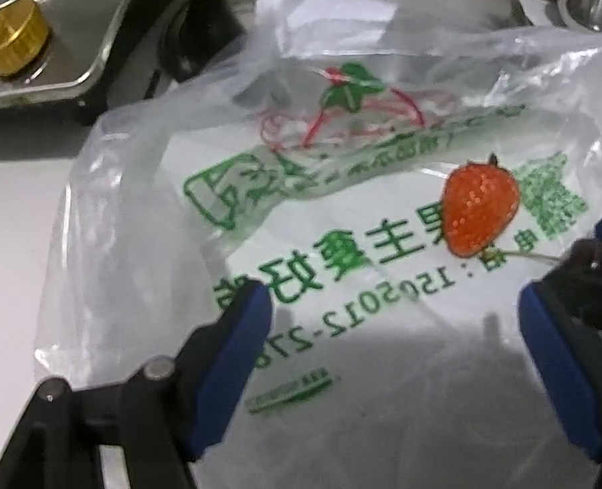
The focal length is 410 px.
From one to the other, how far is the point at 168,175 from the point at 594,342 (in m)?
0.163

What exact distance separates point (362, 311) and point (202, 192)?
8.3 cm

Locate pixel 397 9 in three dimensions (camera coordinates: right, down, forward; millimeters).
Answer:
(41, -109, 164)

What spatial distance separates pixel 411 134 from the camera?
0.587ft

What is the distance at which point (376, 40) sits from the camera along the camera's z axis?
15.6 cm

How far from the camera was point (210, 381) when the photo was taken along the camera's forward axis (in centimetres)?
8.2

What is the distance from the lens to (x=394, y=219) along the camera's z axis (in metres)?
0.188

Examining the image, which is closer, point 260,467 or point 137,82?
point 260,467

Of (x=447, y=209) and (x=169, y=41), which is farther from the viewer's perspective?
(x=169, y=41)

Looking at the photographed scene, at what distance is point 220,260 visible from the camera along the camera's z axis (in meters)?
0.179

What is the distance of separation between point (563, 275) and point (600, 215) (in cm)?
7.9

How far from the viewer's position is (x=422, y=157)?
204 mm

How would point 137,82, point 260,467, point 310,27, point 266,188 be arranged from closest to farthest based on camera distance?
point 260,467
point 310,27
point 266,188
point 137,82

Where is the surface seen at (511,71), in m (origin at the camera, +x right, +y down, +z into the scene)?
(0.093, -0.077, 0.155)

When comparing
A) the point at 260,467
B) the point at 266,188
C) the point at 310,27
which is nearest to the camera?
the point at 260,467

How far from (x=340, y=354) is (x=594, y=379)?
100mm

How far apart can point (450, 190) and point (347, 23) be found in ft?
0.286

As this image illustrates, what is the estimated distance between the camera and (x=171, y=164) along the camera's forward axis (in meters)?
0.168

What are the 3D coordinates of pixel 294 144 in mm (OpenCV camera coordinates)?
(-3, -43, 174)

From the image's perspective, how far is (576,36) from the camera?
14.3 centimetres

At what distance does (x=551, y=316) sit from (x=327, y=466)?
0.293 ft

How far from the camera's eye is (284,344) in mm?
158

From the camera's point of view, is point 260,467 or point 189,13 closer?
point 260,467
